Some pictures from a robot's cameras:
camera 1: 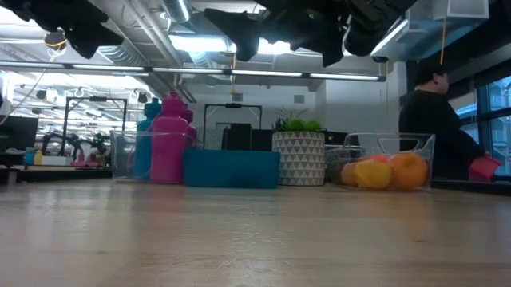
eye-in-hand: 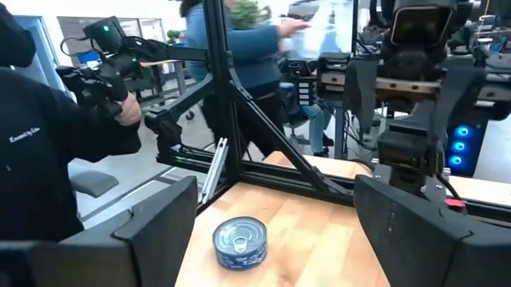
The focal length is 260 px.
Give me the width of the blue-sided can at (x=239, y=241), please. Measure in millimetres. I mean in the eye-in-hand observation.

I'd say 80 millimeters.

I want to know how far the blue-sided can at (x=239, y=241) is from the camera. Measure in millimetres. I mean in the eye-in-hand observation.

That's 389 millimeters.

